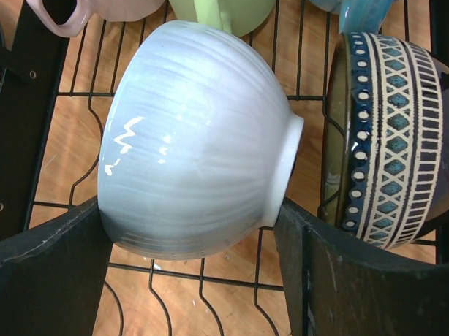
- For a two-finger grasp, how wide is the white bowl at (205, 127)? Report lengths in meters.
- 0.071 meters
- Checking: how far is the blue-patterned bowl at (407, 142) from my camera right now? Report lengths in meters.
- 0.109 meters
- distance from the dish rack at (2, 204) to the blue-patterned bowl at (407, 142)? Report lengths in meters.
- 0.233 meters
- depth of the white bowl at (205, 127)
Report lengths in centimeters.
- 10.7 centimeters
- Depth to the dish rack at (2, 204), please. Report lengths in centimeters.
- 20.9 centimeters
